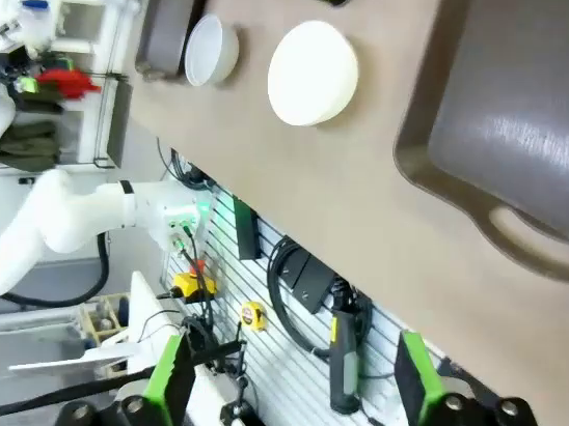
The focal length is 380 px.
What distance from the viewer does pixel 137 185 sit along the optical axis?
2.875 ft

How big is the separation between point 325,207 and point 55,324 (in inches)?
166.88

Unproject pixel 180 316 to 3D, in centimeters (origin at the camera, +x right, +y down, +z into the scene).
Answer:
(-29.1, 28.6, 99.4)

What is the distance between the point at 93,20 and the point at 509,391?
4329 millimetres

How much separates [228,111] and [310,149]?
19.5 cm

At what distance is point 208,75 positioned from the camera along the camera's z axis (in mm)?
547

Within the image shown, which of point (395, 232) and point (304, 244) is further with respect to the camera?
point (304, 244)

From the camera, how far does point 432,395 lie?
0.303 ft

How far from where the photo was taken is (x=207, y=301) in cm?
88.3

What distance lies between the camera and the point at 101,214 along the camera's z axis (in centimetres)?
78.5

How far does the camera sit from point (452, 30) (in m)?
0.28

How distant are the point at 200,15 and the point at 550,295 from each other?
2.241 ft

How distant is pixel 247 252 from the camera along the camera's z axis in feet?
2.52

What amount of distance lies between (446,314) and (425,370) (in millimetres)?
240

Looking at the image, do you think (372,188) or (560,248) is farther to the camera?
(372,188)

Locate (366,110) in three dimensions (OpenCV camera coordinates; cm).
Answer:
(8.4, -10.8, 37.8)

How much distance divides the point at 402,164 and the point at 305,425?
60.6 cm

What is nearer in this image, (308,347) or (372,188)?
(372,188)

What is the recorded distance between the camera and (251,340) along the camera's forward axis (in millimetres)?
806

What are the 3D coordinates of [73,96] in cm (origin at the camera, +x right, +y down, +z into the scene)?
(-230.1, -129.9, 355.0)

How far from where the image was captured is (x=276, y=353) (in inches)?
29.24

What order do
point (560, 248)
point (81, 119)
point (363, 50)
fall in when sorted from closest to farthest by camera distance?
1. point (560, 248)
2. point (363, 50)
3. point (81, 119)

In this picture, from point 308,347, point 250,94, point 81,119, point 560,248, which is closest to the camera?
point 560,248
